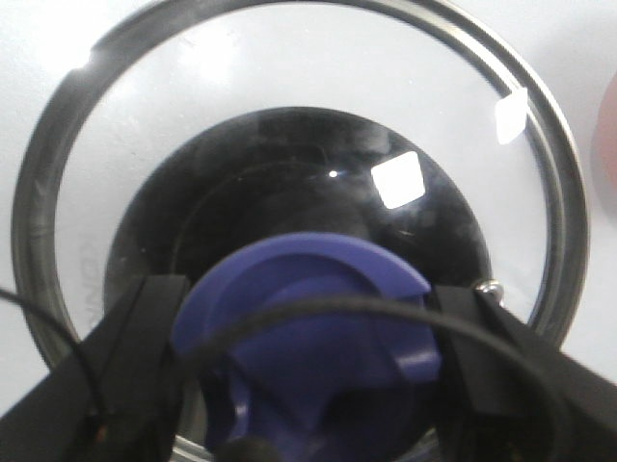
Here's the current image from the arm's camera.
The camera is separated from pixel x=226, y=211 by 0.199 m.
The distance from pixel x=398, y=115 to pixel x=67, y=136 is 0.199 m.
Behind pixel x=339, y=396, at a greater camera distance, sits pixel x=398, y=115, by 0.202 m.
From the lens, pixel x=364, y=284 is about 0.104 m away.
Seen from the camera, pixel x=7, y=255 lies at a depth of 0.276 m.
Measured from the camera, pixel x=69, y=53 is 0.282 m away.
